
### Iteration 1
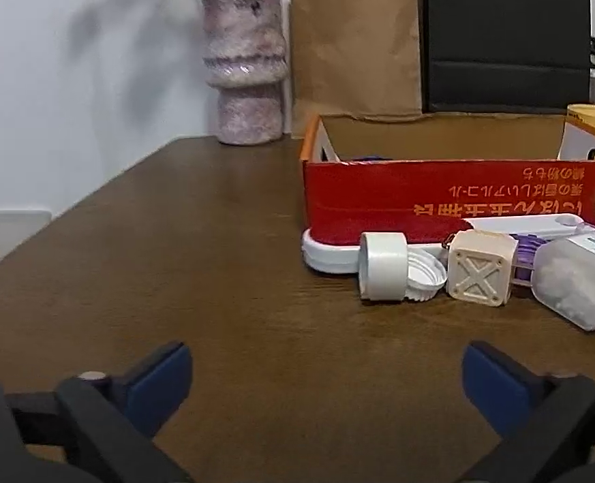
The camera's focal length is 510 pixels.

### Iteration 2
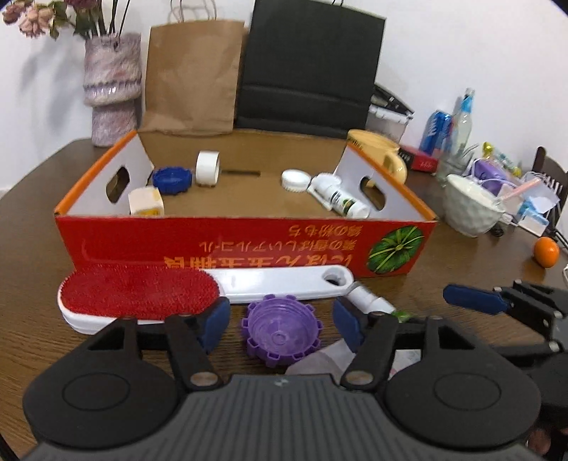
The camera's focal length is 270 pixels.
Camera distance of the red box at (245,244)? Roughly 0.19 meters.
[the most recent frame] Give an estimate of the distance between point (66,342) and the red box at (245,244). Roughly 0.16 meters.
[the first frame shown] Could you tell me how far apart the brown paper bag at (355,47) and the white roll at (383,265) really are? Roughly 0.53 meters.
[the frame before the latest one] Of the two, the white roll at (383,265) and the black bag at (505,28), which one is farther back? The black bag.
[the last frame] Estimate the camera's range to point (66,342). Roughly 0.14 meters.
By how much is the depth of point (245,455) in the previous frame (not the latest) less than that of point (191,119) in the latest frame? 0.25 meters.
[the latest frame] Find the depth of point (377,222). Roughly 0.20 meters.
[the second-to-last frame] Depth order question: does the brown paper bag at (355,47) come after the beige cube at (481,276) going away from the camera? Yes.
